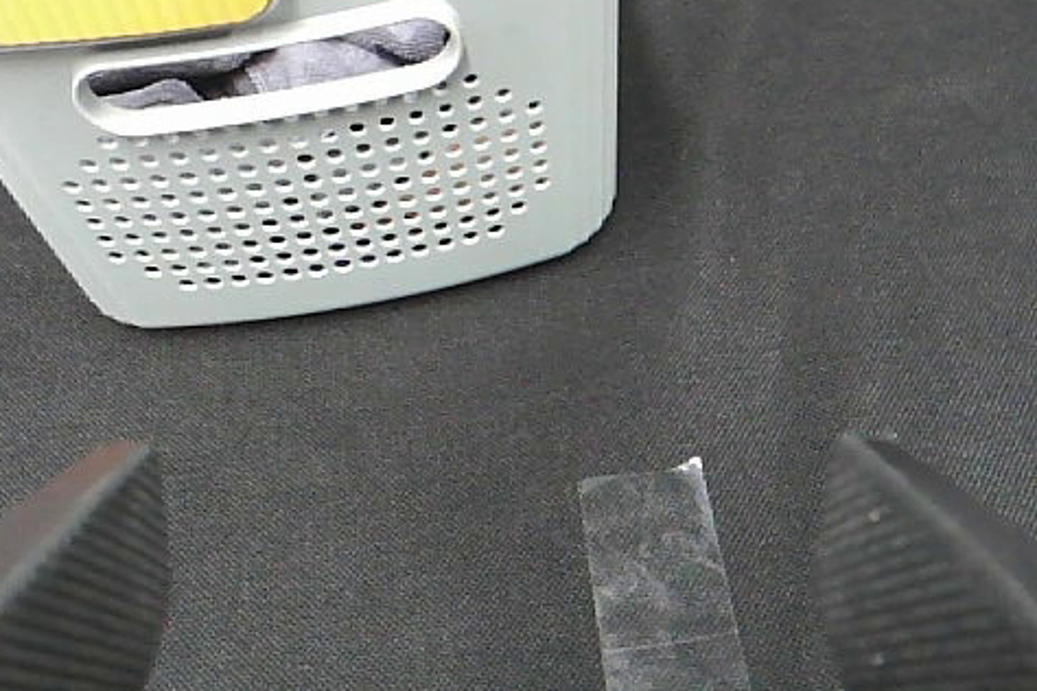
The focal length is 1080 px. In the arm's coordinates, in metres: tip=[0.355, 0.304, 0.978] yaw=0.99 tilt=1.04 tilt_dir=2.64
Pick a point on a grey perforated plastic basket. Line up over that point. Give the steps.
Grey perforated plastic basket: pixel (340, 195)
Going straight down, the gripper lands: below the picture
Gap right in the picture ~ -0.073 m
Gap up in the picture ~ 0.207 m
Picture right, in the arm's axes = (cos(yaw), sin(yaw)) = (cos(0.99), sin(0.99)) = (0.549, 0.836)
Picture up, in the arm's axes = (-sin(yaw), cos(yaw)) = (-0.836, 0.549)
Move = gap right * picture right + gap up * picture up = -0.073 * (0.549, 0.836) + 0.207 * (-0.836, 0.549) = (-0.213, 0.053) m
New position = tip + move = (0.355, 0.304) + (-0.213, 0.053) = (0.142, 0.357) m
Length of the move = sqrt((-0.213)**2 + 0.053**2) = 0.219 m
Lined up before the move (within 0.02 m)? 0.219 >= 0.02, so no
